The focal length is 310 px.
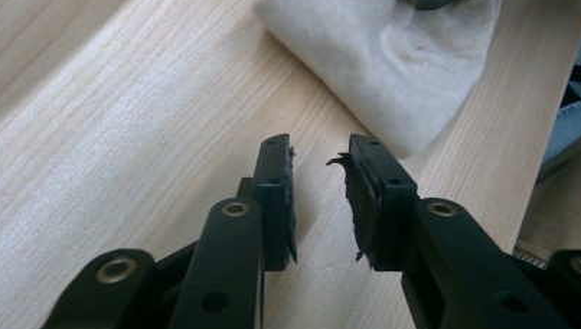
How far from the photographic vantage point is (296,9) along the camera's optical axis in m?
0.123

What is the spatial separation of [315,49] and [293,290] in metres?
0.096

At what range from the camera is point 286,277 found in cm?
11.8

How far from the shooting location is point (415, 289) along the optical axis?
0.242 ft

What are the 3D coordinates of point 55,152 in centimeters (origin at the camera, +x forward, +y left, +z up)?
(11.1, 8.3, 0.4)

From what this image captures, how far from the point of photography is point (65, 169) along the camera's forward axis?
111 mm

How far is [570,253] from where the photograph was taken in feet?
0.203

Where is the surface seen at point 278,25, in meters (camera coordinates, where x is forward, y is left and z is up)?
(0.128, 0.005, 0.057)

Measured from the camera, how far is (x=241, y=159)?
12.5cm

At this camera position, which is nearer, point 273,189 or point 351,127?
point 273,189

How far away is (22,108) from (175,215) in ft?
0.215

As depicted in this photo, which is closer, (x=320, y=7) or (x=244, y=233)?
(x=244, y=233)

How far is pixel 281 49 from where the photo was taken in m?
0.141

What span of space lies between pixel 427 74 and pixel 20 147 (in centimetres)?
16.7

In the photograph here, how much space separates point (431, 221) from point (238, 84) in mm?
95

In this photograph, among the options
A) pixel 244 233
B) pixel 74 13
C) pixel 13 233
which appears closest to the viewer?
pixel 244 233

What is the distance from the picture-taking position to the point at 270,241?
8.0 centimetres
